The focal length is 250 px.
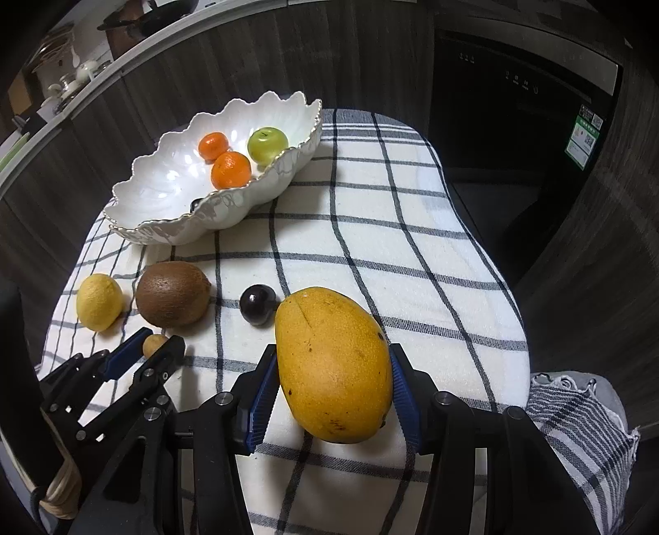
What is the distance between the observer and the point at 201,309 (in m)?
0.171

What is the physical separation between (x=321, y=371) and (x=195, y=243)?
217mm

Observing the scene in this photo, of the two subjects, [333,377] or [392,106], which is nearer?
[333,377]

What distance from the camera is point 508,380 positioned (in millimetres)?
133

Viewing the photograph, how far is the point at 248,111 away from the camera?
30.7cm

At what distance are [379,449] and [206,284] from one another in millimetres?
166

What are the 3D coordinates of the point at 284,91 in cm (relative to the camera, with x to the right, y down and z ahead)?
(-15.2, -59.7, 61.5)

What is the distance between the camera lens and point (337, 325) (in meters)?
0.102

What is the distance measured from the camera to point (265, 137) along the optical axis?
0.797ft

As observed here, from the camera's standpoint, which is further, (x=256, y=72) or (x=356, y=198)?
(x=256, y=72)

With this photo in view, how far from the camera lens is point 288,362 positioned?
0.321ft

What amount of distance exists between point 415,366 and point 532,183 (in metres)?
1.145

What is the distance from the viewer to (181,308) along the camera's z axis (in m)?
0.155

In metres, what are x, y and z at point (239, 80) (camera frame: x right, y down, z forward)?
(-0.290, -0.628, 0.554)

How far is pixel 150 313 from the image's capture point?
5.92 inches

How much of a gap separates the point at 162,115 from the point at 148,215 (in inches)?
27.68

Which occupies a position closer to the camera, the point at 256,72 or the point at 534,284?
the point at 534,284

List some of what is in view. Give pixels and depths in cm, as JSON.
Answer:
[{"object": "mango", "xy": [333, 364], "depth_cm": 9.0}]
